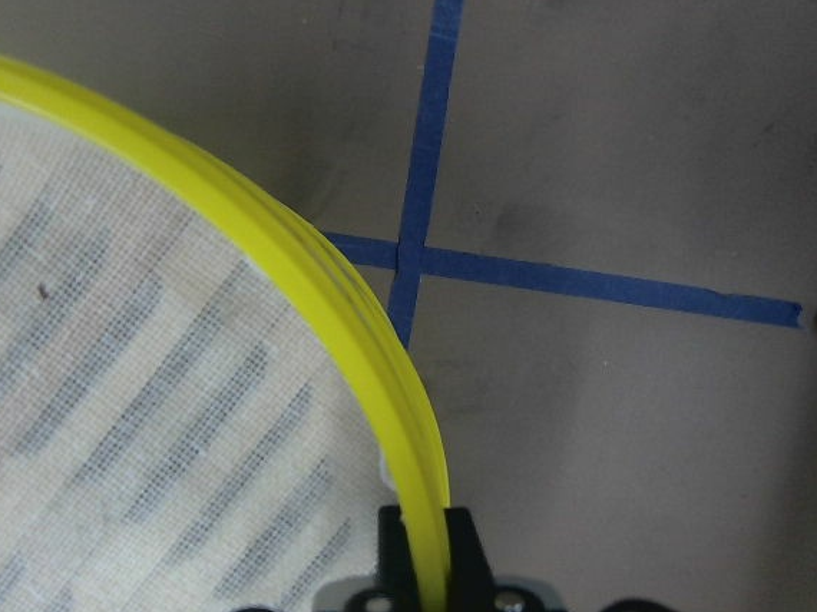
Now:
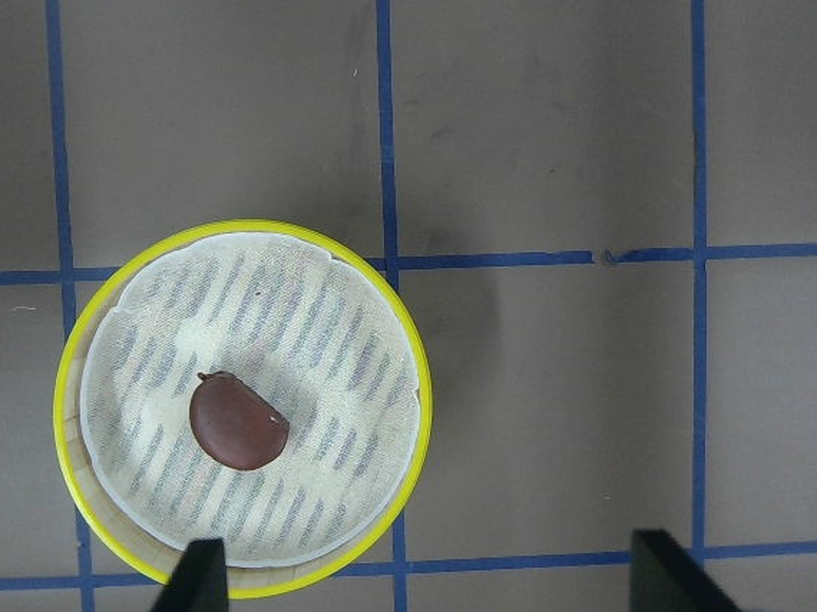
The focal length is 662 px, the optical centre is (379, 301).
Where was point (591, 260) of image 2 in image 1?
[795, 321]
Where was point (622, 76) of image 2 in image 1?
out of view
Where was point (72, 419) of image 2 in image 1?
out of view
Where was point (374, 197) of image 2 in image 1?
[401, 108]
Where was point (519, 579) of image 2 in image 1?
out of view
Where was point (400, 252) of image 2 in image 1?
[431, 238]
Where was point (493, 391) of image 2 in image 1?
[553, 536]
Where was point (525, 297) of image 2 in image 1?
[654, 370]
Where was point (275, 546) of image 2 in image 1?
out of view
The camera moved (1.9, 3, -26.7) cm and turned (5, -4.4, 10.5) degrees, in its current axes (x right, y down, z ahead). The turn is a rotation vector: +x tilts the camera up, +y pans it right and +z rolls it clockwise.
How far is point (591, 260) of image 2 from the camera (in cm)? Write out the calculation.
In image 1: (795, 321)
Lens distortion: small
With the camera's turn undone = (795, 321) rotated by (-5, 4.4, -10.5) degrees = (872, 296)
Shift in x = 872 − 591 = 281 px
Pixels from centre = 872 − 379 = 493 px
Depth = (focal length × move right − pixels from centre × move ahead) ÷ shift = (662 × 1.9 − 493 × (-26.7)) ÷ 281 = (1257.8 − (-13163.1)) ÷ 281 = 14420.9 ÷ 281 = 51.3 cm
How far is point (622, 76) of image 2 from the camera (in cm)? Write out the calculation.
In image 1: out of view, so can't triangulate
Depth by eye ≈ 50.3 cm
